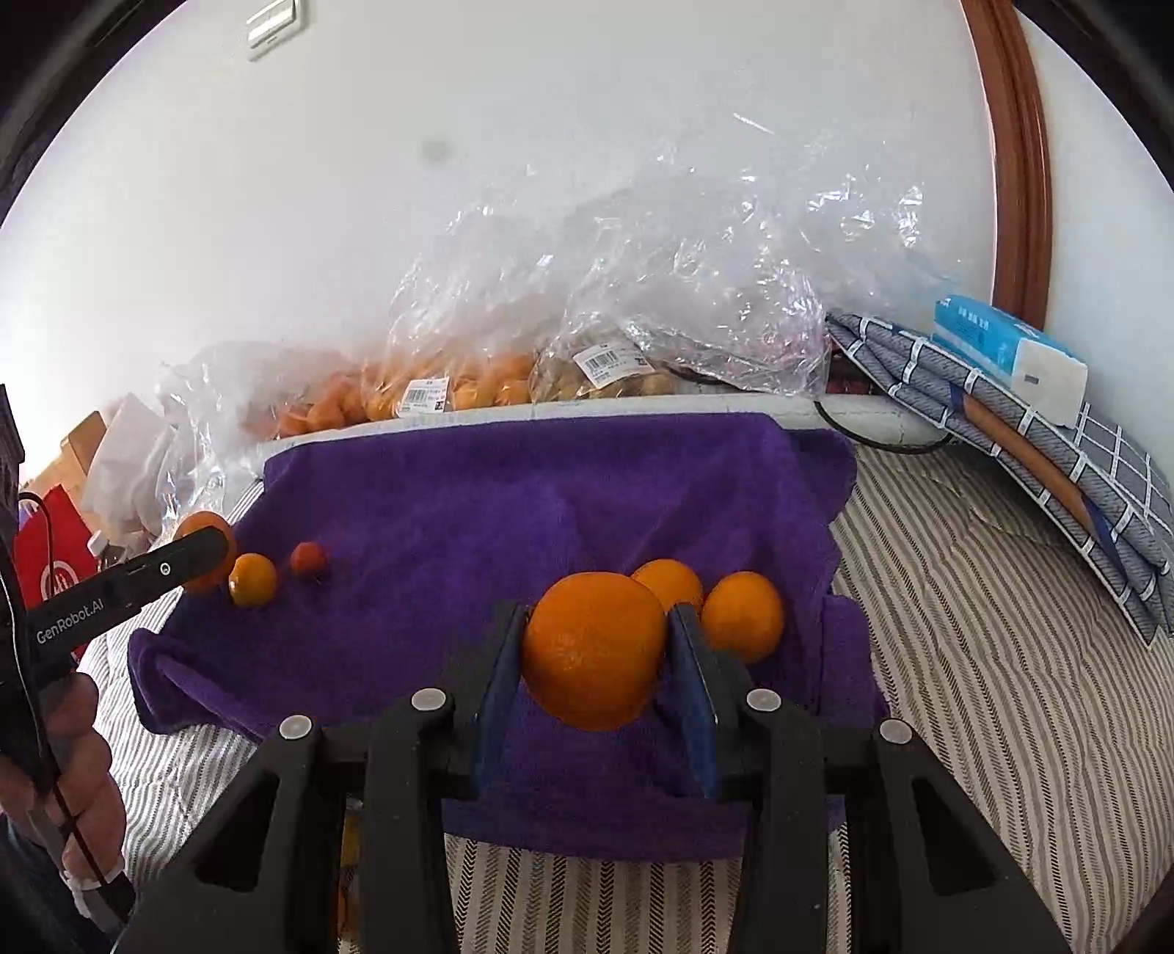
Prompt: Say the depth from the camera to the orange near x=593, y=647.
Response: 10.1cm.

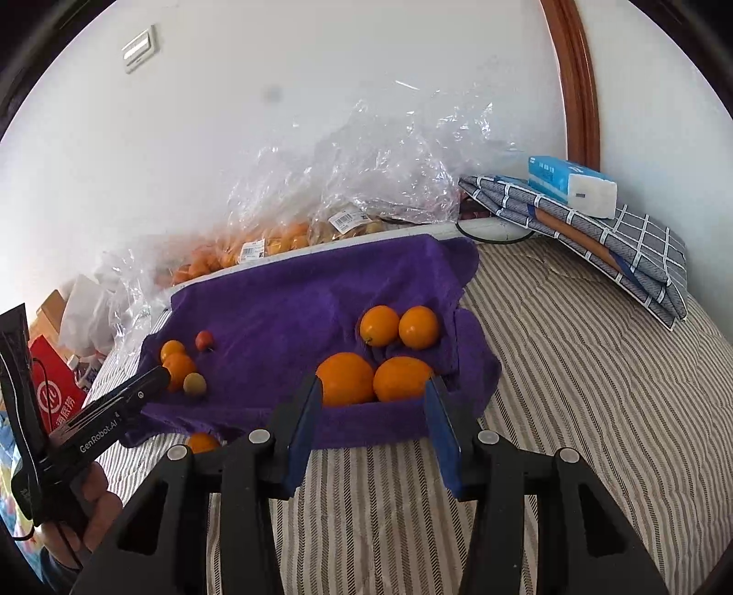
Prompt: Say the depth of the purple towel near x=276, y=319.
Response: 29.4cm.

